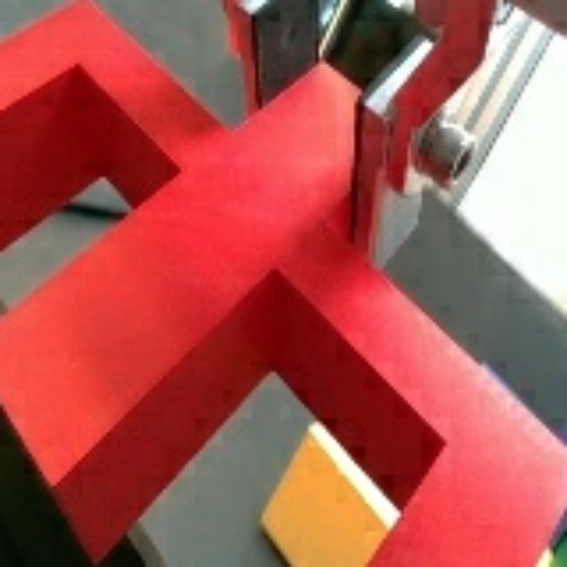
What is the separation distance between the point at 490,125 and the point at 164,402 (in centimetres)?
58.6

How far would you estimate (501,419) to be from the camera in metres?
0.10

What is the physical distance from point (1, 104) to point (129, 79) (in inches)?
1.22

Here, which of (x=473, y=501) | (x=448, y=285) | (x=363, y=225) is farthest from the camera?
(x=448, y=285)

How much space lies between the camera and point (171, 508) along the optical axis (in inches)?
10.43

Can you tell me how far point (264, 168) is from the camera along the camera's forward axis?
0.13 m

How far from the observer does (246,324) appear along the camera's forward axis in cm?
11.6

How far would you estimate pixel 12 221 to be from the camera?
0.502 ft

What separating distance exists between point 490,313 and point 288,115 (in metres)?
0.46

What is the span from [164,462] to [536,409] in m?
0.48

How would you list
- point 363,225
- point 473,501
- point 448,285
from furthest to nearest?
point 448,285, point 363,225, point 473,501

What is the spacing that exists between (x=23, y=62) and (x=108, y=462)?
0.09m

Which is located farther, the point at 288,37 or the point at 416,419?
the point at 288,37

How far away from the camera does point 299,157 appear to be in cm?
13.0

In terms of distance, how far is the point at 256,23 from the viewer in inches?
5.14

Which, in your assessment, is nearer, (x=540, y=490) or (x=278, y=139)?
(x=540, y=490)

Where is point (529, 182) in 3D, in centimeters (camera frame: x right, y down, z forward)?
(27.1, -8.3, 60.0)

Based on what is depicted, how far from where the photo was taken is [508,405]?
0.10 metres

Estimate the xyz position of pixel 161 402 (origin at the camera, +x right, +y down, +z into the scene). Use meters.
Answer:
(-0.023, 0.017, 0.106)

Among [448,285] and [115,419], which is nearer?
[115,419]

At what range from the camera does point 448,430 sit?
0.322 ft

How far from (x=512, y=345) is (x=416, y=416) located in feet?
1.55

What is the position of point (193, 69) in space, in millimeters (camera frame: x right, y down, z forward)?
(-91, -162, 564)
